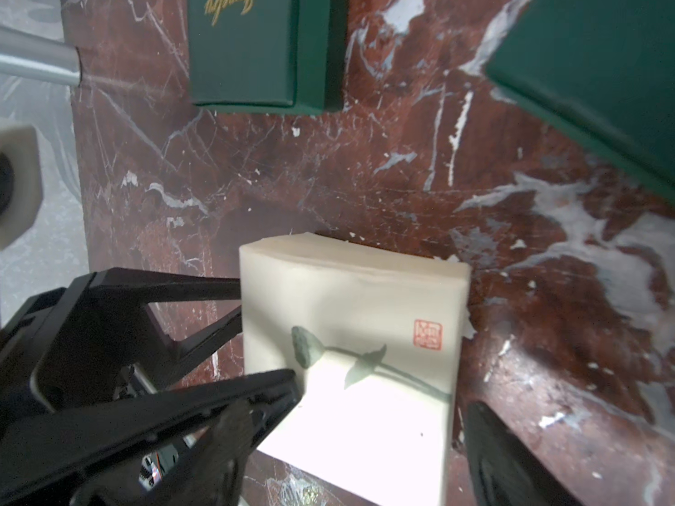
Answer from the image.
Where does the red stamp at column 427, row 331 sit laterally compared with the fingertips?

right 0.9 in

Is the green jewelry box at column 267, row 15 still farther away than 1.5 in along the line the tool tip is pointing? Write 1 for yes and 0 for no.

1

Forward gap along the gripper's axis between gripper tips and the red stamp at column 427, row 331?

0.5 in

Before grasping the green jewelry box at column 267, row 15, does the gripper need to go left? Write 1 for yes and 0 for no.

1

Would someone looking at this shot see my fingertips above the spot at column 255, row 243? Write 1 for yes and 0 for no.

0

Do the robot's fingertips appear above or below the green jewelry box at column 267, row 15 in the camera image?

below

